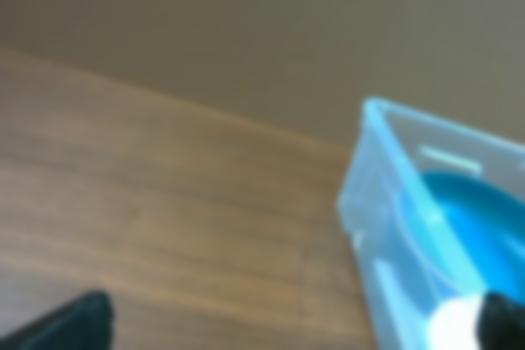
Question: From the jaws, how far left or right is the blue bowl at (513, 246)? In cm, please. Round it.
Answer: right: 25 cm

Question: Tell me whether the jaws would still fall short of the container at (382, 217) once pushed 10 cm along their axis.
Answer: yes

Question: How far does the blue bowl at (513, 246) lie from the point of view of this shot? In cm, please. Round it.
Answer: roughly 43 cm

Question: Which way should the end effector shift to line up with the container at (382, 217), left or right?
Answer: right

